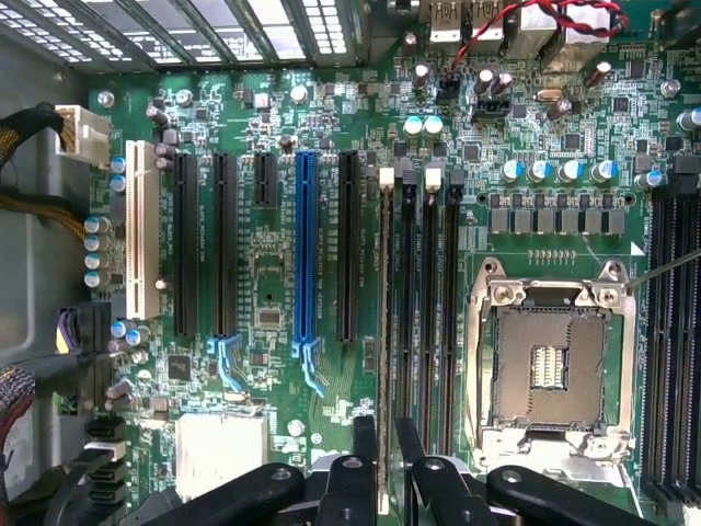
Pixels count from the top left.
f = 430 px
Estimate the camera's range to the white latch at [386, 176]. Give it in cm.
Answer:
roughly 19.0 centimeters
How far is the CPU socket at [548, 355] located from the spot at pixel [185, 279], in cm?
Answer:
roughly 17.9 centimeters
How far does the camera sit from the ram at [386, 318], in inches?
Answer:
roughly 8.2 inches
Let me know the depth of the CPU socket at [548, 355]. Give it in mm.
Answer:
roughly 203 millimeters
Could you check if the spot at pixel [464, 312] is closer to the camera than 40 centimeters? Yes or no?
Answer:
yes
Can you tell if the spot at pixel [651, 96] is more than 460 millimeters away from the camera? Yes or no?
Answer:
no
